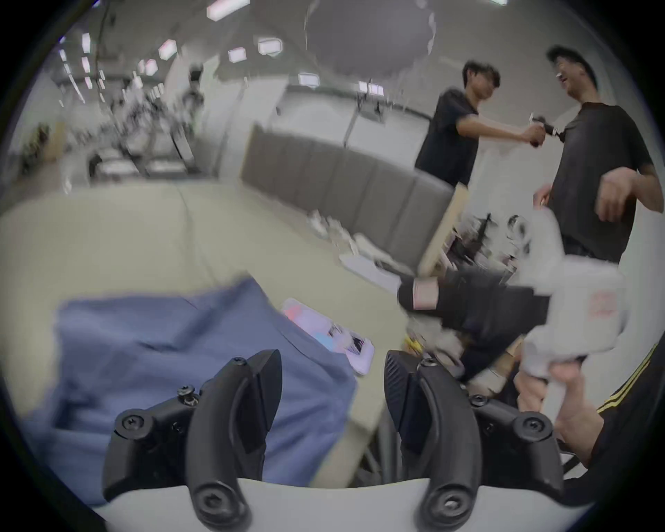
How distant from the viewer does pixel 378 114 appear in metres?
5.128

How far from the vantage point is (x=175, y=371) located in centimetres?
13.6

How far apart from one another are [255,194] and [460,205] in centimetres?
91.3

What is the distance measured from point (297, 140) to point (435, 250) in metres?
0.797

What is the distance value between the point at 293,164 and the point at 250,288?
781 mm

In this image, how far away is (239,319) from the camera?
238mm

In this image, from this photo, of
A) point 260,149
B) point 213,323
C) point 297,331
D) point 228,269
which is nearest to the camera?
point 213,323

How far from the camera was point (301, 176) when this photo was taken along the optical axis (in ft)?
2.799

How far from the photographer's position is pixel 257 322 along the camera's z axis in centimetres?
24.6

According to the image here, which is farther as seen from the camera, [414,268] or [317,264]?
[414,268]

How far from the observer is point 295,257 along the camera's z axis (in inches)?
18.69

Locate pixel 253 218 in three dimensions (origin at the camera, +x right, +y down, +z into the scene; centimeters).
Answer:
(-26.0, -15.9, 59.7)

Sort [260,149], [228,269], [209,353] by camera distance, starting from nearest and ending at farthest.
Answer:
[209,353] < [228,269] < [260,149]

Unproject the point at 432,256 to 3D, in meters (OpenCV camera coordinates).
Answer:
(0.378, -0.040, 0.689)

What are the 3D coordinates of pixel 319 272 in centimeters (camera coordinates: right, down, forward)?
(-3.1, 1.2, 45.8)

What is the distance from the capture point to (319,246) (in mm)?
598

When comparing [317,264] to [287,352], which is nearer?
[287,352]

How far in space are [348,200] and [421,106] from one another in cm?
676.1

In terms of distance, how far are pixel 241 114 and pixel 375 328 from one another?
3.447m

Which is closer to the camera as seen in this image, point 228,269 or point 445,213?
point 228,269

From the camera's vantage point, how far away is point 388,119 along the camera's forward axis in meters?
5.167

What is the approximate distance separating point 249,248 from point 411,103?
288.36 inches

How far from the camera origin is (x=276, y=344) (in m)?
0.230
